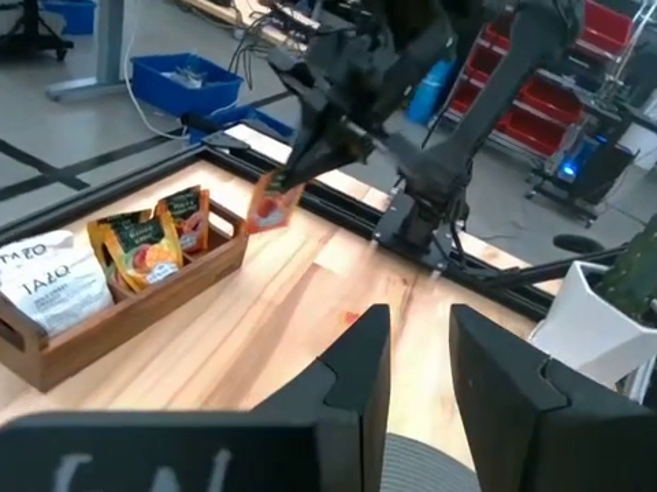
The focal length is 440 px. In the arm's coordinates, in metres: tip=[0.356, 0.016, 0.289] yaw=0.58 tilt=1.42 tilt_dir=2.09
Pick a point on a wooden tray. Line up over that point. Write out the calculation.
Wooden tray: at (41, 357)
Where the gripper would land: below the picture
Offset right in the picture ≈ -0.184 m
Offset up in the picture ≈ 0.157 m
Picture right, in the arm's axes = (cos(yaw), sin(yaw)) = (cos(0.58), sin(0.58)) = (0.836, 0.548)
Picture up, in the arm's axes = (-sin(yaw), cos(yaw)) = (-0.548, 0.836)
Move = offset right × picture right + offset up × picture up = -0.184 × (0.836, 0.548) + 0.157 × (-0.548, 0.836) = (-0.240, 0.030) m
New position = tip + move = (0.356, 0.016) + (-0.240, 0.030) = (0.116, 0.046) m
Distance to move = √((-0.240)² + 0.030²) = 0.242 m
Lined up already (within 0.02 m)? 0.242 ≥ 0.02, so no
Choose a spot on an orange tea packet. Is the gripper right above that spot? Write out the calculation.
Orange tea packet: at (273, 204)
Where the gripper would land: below the picture
Offset right in the picture ≈ -0.071 m
Offset up in the picture ≈ 0.320 m
Picture right, in the arm's axes = (cos(yaw), sin(yaw)) = (cos(0.58), sin(0.58)) = (0.836, 0.548)
Picture up, in the arm's axes = (-sin(yaw), cos(yaw)) = (-0.548, 0.836)
Move = offset right × picture right + offset up × picture up = -0.071 × (0.836, 0.548) + 0.320 × (-0.548, 0.836) = (-0.235, 0.229) m
New position = tip + move = (0.356, 0.016) + (-0.235, 0.229) = (0.121, 0.245) m
Distance to move = √((-0.235)² + 0.229²) = 0.328 m
Lined up (within 0.02 m)? 0.328 ≥ 0.02, so no
